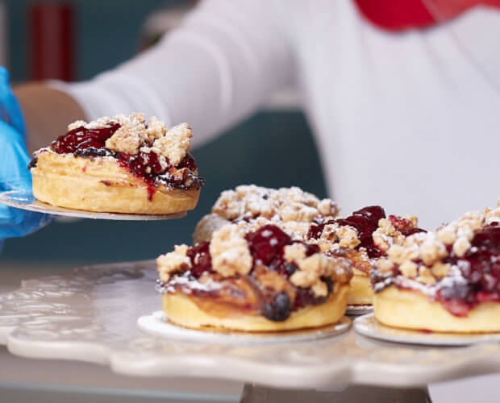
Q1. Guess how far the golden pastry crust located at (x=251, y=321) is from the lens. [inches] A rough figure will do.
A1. 21 in

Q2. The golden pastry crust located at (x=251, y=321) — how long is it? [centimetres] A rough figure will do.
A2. 9 cm

